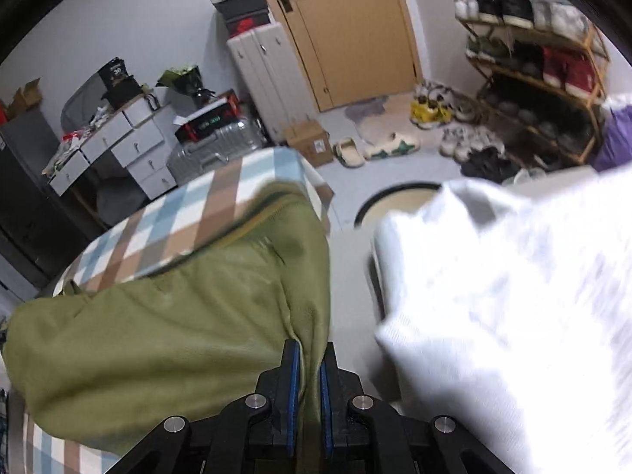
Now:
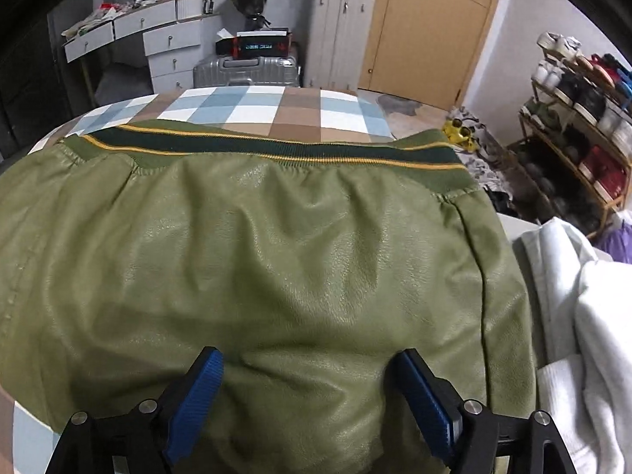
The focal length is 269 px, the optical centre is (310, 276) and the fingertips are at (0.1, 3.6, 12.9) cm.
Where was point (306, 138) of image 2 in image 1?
[218, 225]
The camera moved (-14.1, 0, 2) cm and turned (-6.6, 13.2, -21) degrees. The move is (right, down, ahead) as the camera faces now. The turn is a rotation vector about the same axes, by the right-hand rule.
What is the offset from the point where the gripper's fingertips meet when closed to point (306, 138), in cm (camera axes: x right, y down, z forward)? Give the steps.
In image 1: (218, 225)
Lens distortion: significant, but it mostly cancels in the depth
Corrected for the turn = (218, 225) rotated by (6.6, -13.2, 21) degrees = (173, 138)
Parallax in x = 173 − 306 = -133 px
Pixels from centre = 173 − 310 = -137 px
Depth = (focal length × move right − pixels from centre × move ahead) / parallax = (269 × (-14.1) − (-137) × 2) / (-133) = (-3792.9 − (-274)) / (-133) = -3518.9 / (-133) = 26.5 cm
Right of the camera ≈ -0.5 cm
Down from the camera ≈ -15.1 cm
Offset = (right, down, depth) − fingertips = (-0.5, -15.1, 26.5) − (0.1, 3.6, 12.9) = (-0.6, -18.7, 13.6) cm
Is that point where the fingertips would close? no
